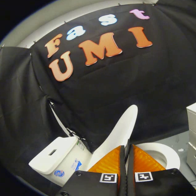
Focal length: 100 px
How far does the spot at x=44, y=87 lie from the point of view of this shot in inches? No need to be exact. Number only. 47
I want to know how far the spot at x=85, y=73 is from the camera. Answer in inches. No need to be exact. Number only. 39
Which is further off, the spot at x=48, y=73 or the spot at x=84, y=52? spot at x=48, y=73
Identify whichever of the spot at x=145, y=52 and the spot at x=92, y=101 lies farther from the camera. spot at x=92, y=101
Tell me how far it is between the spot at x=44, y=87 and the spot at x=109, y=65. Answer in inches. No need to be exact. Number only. 36
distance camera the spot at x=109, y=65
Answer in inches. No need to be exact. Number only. 36
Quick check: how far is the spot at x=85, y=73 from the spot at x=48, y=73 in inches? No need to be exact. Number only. 22
